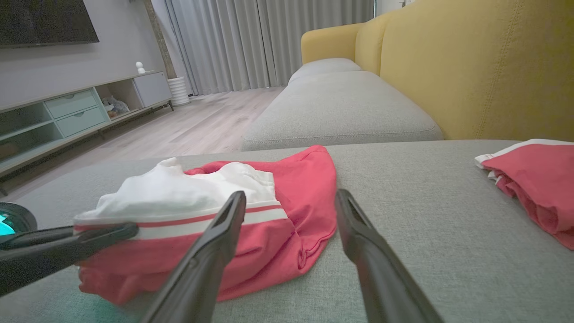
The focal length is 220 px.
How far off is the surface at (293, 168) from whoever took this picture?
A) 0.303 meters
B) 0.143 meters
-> A) 0.303 meters
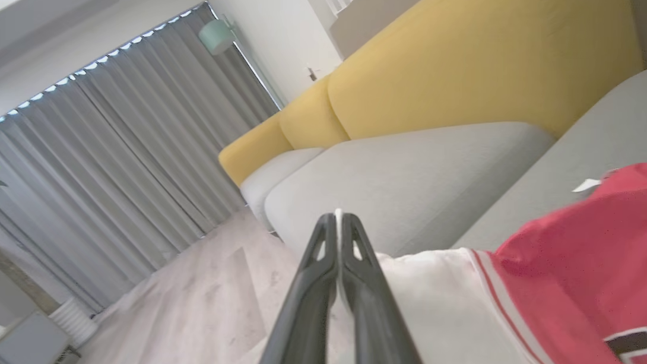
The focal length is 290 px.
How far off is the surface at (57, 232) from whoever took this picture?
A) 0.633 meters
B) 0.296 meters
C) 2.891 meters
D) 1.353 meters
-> C) 2.891 meters
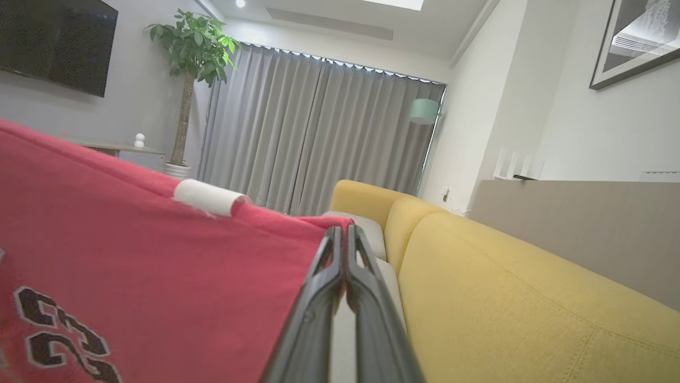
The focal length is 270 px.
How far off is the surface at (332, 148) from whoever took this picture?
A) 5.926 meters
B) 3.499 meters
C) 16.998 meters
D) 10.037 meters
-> B) 3.499 meters
